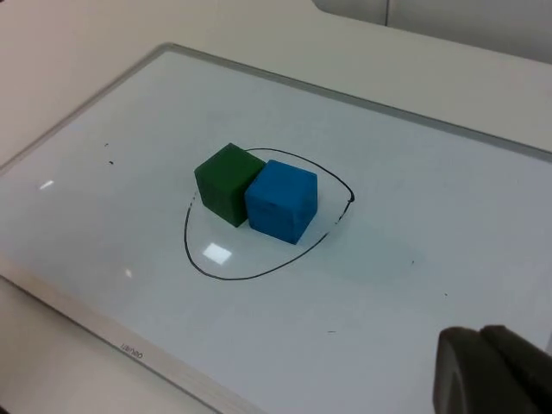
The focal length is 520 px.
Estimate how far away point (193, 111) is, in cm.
63.4
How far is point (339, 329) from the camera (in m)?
0.43
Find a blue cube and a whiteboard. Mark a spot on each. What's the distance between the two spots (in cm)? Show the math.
Blue cube: at (282, 194), depth ≈ 46.2 cm
Whiteboard: at (440, 243), depth ≈ 48.1 cm
Gap across the image ≈ 15.1 cm
Depth gap = 48.1 - 46.2 = 1.9 cm
Total distance = √(gap across the image² + depth gap²) = √(15.1² + 1.9²) = 15.2 cm
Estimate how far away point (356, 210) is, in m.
0.51
